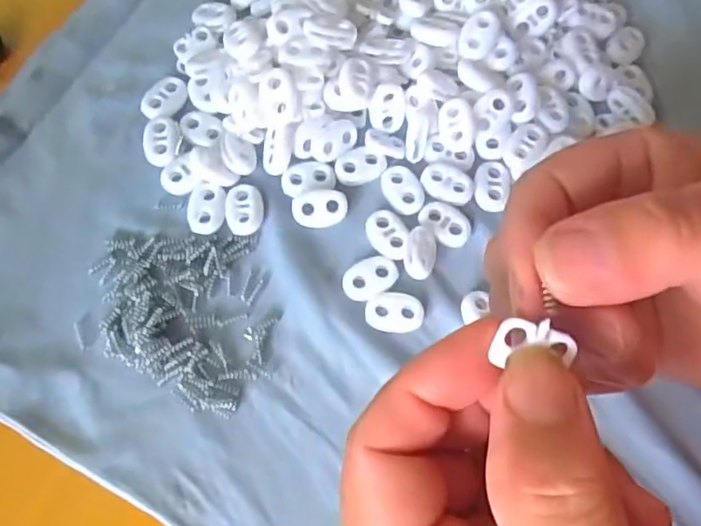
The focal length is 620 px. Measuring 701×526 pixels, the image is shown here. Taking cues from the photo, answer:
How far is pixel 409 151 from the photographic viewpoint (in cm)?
26.4

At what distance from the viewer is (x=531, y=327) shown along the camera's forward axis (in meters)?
0.14

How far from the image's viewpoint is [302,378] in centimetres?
23.5

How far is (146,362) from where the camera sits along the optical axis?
0.23 meters

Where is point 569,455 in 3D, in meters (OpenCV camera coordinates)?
(0.042, 0.037, 0.117)

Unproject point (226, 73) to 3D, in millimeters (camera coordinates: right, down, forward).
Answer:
(-53, -82, 266)

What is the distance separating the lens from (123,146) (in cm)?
26.4

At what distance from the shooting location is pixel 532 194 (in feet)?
0.53

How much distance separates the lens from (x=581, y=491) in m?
0.11

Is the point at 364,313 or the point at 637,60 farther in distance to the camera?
the point at 637,60

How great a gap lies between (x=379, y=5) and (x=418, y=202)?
0.307 feet

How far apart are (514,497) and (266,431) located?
128 mm

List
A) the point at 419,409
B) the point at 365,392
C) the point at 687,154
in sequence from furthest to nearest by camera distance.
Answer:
the point at 365,392 > the point at 687,154 > the point at 419,409

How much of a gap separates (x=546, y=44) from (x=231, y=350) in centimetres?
19.2

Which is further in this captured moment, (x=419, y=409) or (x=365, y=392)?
(x=365, y=392)

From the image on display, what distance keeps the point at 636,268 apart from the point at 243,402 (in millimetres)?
149

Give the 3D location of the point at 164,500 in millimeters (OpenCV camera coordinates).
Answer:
(-65, 83, 216)

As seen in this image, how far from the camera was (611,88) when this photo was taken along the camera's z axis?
27.4 cm

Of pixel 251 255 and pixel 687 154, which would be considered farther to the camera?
pixel 251 255

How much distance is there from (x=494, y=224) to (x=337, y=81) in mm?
89

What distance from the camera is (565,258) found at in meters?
0.14

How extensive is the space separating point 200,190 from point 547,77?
0.514 feet

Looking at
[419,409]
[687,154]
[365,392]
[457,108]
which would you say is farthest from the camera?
[457,108]
